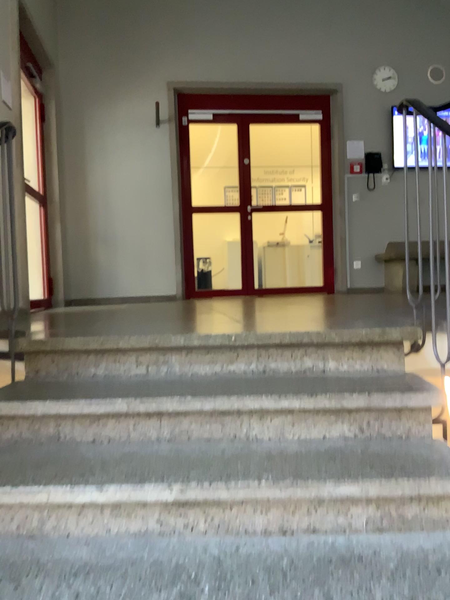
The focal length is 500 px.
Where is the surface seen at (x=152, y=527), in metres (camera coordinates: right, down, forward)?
(-0.20, 0.66, 1.42)

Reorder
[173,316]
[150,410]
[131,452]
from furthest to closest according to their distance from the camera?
[173,316]
[150,410]
[131,452]

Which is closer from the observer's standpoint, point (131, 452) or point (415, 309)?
point (131, 452)

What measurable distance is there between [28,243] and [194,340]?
3.02 feet

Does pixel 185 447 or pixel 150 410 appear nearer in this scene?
pixel 185 447

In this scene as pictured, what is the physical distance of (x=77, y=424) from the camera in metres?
1.75

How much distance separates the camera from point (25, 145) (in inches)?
132

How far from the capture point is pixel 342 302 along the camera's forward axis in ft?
8.32

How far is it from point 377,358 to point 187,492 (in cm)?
94

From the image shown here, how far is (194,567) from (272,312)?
4.70 ft

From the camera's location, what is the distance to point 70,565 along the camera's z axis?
4.17 feet

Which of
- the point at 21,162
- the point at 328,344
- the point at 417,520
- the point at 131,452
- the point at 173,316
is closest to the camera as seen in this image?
the point at 417,520

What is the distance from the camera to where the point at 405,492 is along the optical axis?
1.39m

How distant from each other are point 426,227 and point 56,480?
1573 mm

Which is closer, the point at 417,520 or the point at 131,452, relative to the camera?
the point at 417,520

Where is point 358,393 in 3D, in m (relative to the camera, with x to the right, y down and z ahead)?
(0.47, 0.35, 1.76)

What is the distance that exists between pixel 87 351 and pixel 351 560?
4.19 feet

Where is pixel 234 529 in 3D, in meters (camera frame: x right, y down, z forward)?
(0.03, 0.66, 1.40)

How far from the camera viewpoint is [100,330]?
2229 mm

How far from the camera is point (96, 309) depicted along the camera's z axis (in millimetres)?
2998

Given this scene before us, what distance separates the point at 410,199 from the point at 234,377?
99 cm

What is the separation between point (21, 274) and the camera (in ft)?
7.35

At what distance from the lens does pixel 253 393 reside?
70.8 inches
